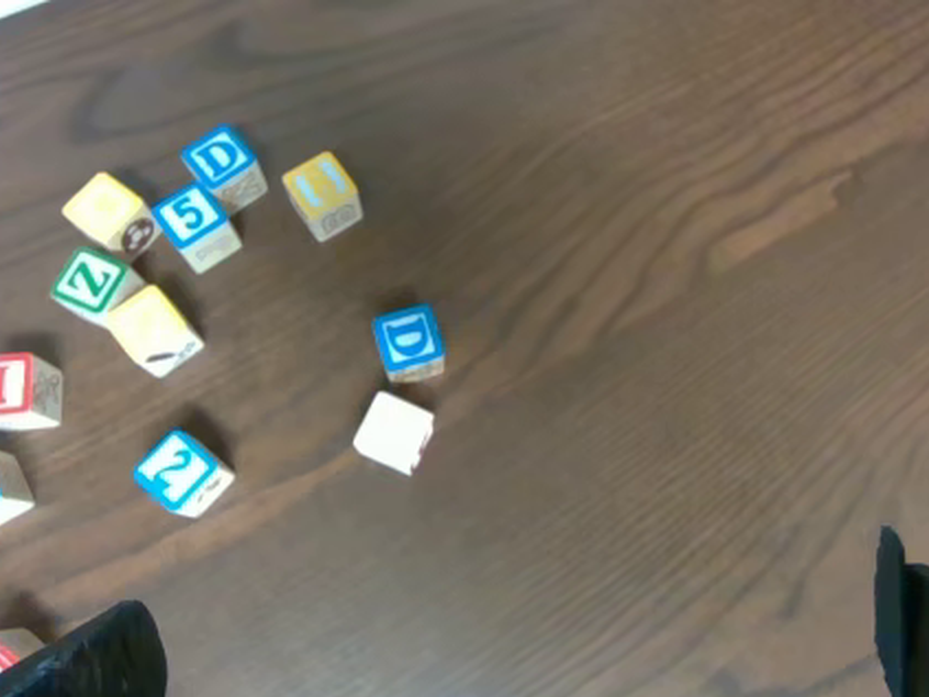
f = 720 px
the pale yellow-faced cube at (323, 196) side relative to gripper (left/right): Left
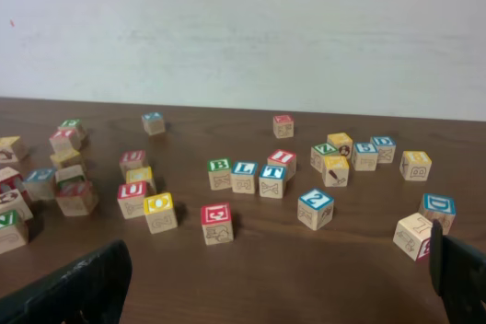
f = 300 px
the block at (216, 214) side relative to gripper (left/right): Left
